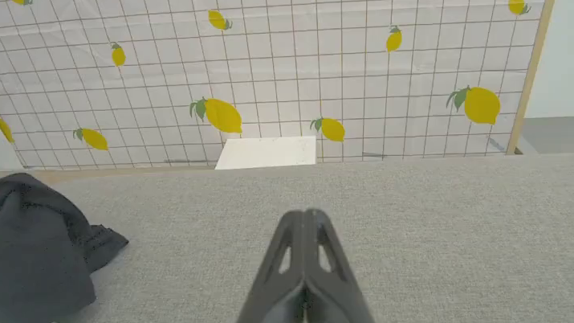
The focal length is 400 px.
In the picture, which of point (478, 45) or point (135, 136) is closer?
point (478, 45)

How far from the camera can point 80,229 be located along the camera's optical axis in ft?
0.915

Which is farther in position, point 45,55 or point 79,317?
point 45,55

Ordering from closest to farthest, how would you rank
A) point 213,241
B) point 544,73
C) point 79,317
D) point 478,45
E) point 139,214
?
point 79,317
point 213,241
point 139,214
point 478,45
point 544,73

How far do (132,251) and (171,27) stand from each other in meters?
0.642

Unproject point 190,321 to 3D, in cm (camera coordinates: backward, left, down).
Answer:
(-26.9, 6.8, 11.2)

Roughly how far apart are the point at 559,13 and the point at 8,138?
141.8 centimetres

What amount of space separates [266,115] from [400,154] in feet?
1.133

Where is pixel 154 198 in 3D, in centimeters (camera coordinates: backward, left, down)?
(-41.8, 14.2, 3.9)

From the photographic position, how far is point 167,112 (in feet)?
3.179

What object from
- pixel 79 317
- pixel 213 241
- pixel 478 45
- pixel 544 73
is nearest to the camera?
pixel 79 317

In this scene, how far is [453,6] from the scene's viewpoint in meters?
0.805

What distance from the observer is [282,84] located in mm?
913

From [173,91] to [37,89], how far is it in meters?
0.334

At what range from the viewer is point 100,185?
46.3 centimetres

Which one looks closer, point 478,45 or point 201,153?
point 478,45

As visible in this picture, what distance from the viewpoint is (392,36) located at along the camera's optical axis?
84.4cm

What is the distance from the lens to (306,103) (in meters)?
0.933

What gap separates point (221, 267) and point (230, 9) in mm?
659

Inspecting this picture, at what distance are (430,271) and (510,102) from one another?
0.757m

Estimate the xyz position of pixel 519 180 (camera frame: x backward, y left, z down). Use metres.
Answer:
(-0.385, -0.228, 0.018)

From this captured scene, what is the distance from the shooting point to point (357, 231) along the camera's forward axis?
0.334 meters

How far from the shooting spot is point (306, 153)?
909 mm
